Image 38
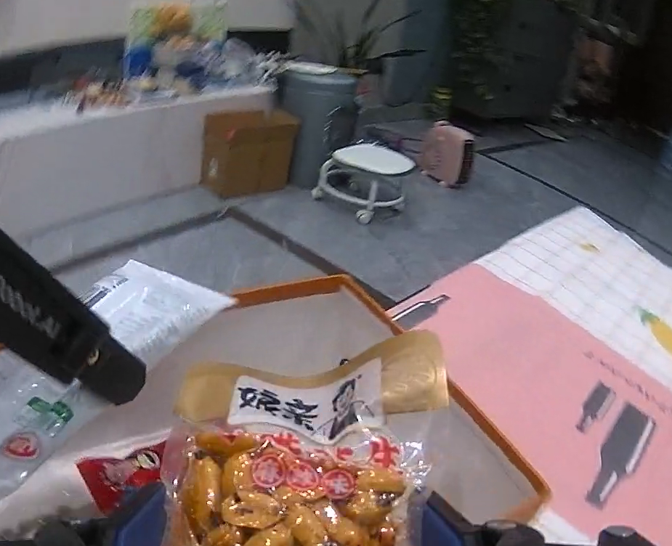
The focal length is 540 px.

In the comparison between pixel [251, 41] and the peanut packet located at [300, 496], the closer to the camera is the peanut packet located at [300, 496].
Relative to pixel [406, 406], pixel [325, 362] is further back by 275 mm.
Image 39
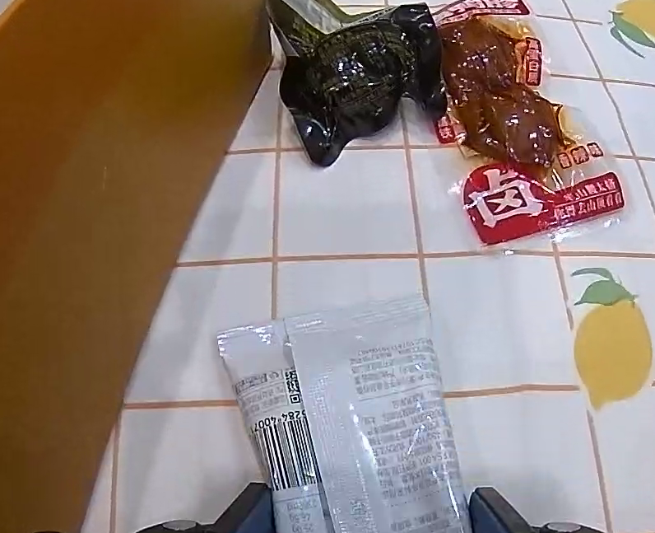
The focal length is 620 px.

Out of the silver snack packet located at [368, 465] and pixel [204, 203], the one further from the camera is pixel [204, 203].
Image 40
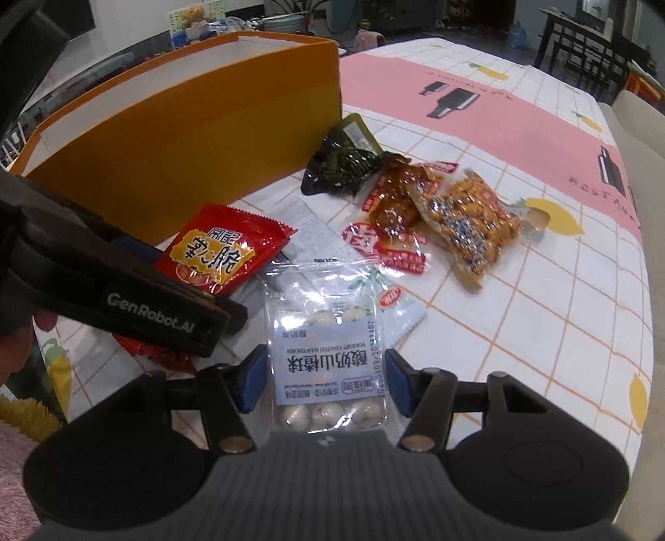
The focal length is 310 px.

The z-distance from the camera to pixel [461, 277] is 197 mm.
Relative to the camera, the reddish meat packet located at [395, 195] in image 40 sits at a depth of 227 mm.
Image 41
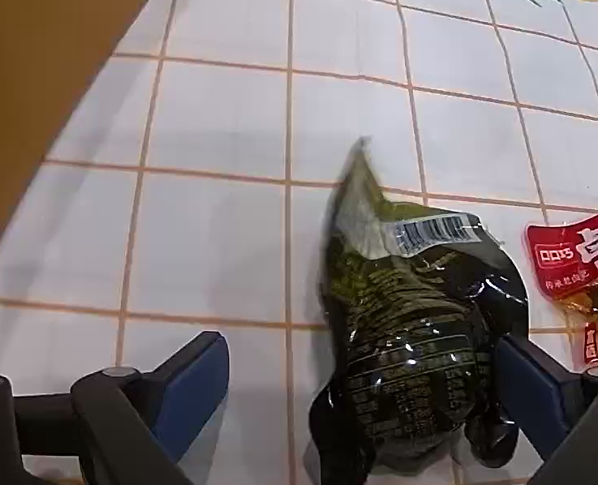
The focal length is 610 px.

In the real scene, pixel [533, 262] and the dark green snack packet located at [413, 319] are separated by 85 mm, point to point.
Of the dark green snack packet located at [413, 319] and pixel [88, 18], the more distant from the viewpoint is pixel [88, 18].
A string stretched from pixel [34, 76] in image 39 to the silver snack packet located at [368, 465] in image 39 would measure 118 mm.
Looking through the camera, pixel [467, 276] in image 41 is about 140 mm away.
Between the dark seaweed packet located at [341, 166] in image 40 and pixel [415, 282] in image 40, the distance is 110 mm.
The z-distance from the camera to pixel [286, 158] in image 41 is 201 mm.
